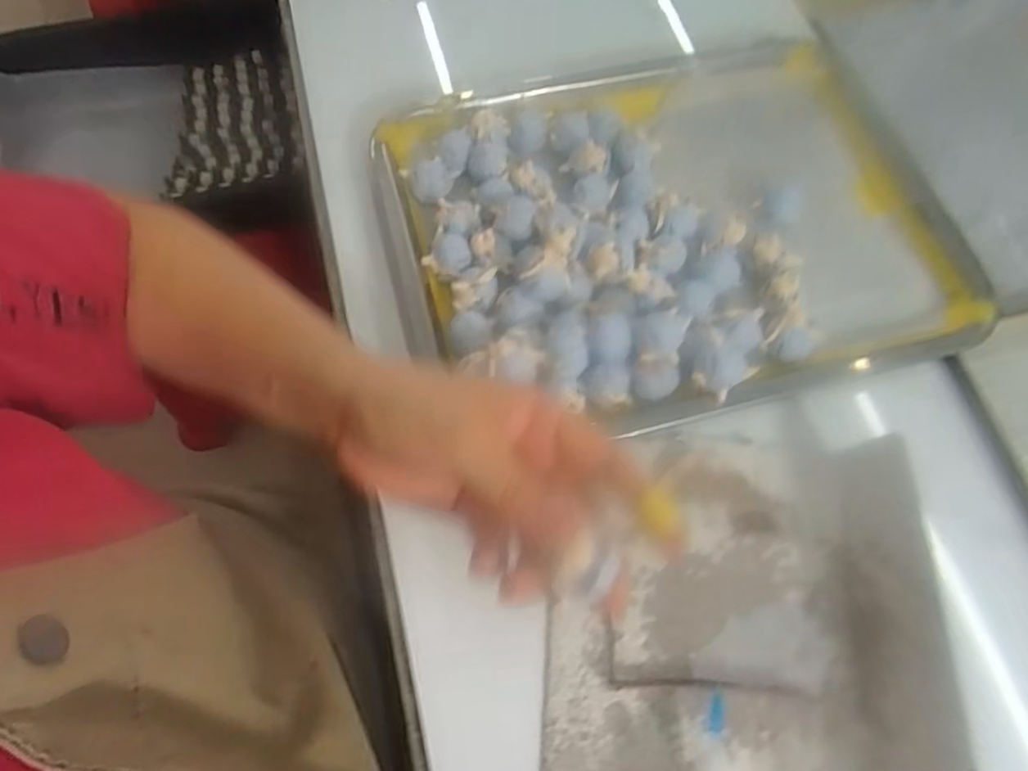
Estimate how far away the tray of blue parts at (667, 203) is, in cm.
38.8
